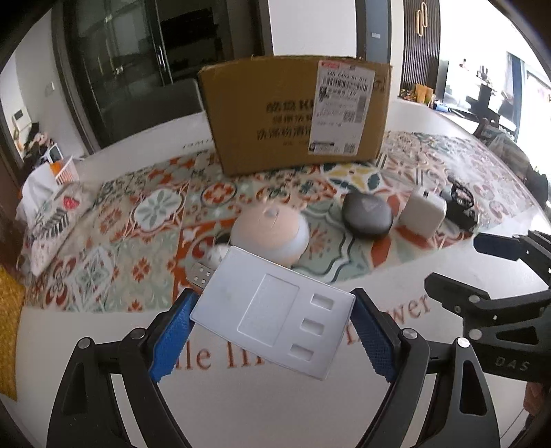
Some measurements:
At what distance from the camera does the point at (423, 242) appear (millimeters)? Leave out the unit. 189
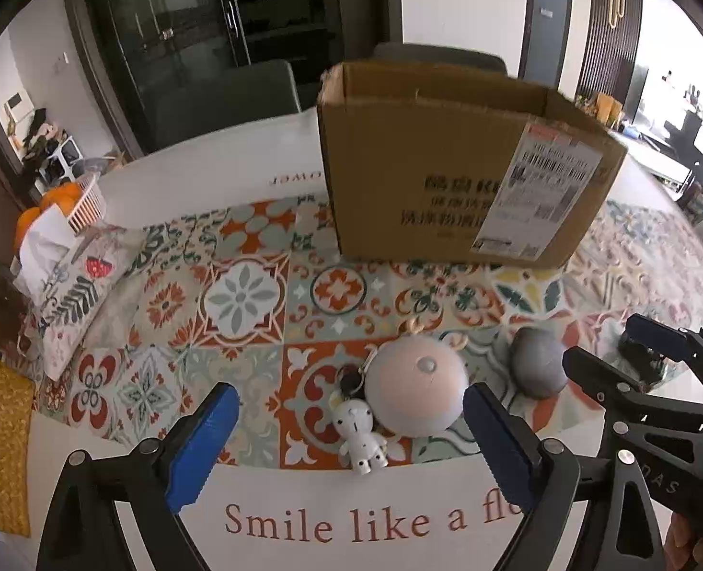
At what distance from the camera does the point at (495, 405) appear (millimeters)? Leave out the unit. 87
